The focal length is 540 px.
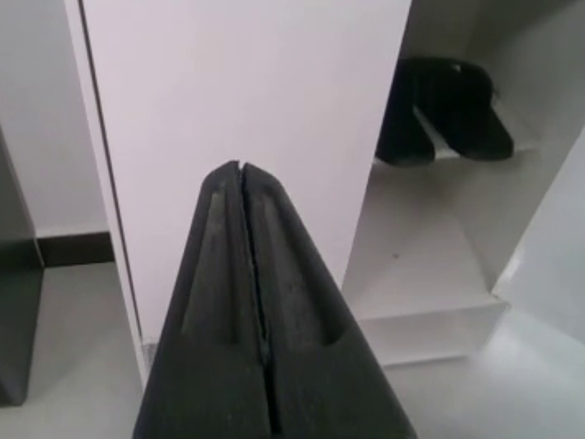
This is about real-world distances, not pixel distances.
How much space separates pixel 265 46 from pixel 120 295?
1.940 ft

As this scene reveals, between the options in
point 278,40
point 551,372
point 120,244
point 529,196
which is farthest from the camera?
point 551,372

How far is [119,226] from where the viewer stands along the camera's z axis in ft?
1.718

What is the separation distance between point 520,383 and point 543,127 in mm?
406

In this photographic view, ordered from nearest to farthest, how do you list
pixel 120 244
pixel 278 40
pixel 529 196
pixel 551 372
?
1. pixel 278 40
2. pixel 120 244
3. pixel 529 196
4. pixel 551 372

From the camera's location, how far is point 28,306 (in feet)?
2.577

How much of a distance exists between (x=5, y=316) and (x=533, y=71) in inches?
28.88

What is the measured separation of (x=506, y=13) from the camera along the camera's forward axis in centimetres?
71.3

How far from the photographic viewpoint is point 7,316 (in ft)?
2.260

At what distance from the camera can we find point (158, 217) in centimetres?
52.7

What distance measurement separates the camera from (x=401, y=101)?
0.696 metres

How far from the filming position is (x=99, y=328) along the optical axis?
828 millimetres

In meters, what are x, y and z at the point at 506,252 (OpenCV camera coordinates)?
(0.268, 0.041, 0.743)

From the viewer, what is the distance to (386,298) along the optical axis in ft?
2.511

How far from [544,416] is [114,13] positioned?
796mm

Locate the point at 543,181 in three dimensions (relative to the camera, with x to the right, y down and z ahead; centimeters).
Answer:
(28.0, -4.4, 66.9)

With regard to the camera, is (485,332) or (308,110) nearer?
(308,110)

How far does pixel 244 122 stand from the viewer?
1.547 feet

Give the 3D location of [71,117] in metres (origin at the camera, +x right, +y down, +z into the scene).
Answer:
(-0.318, -0.147, 0.728)

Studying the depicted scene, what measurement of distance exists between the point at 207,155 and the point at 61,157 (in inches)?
15.49

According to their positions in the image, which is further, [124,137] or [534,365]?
[534,365]

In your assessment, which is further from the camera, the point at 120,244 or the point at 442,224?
the point at 442,224

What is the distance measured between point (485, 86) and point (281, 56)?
35.7 cm
